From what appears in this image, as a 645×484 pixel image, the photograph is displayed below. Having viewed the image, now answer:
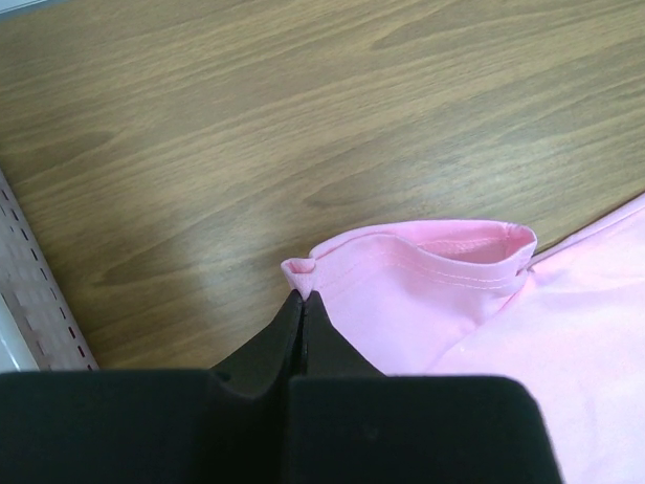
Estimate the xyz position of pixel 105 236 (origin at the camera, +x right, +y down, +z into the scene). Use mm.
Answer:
(-117, -3, 220)

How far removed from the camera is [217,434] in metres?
0.040

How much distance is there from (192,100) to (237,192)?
54mm

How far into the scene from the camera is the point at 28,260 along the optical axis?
0.183m

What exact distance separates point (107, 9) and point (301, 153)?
0.413 feet

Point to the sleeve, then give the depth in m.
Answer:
[423,290], 0.230 m

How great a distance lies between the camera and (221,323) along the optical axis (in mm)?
225

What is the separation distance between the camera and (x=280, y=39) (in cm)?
22.1

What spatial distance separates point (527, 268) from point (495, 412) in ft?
0.743

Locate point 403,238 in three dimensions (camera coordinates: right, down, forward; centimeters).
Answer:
(4.5, -0.2, 22.6)

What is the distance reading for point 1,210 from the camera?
17.7cm

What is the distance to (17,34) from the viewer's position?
0.699 ft

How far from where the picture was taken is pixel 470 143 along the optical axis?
9.02 inches

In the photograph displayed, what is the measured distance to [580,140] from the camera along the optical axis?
0.233 metres

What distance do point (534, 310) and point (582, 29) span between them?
0.161 metres

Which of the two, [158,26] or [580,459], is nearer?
[158,26]
